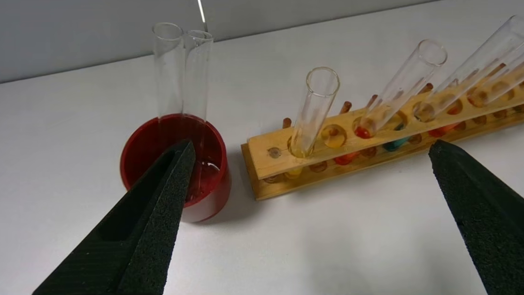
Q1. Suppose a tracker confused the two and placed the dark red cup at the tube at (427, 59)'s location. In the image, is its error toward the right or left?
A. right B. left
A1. A.

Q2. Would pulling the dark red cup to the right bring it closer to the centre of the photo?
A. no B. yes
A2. B.

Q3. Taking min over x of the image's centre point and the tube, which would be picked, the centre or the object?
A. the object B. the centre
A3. B.

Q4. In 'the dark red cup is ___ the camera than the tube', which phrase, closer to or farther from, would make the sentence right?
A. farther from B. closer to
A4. A.

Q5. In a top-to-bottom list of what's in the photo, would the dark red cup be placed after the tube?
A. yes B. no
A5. A.

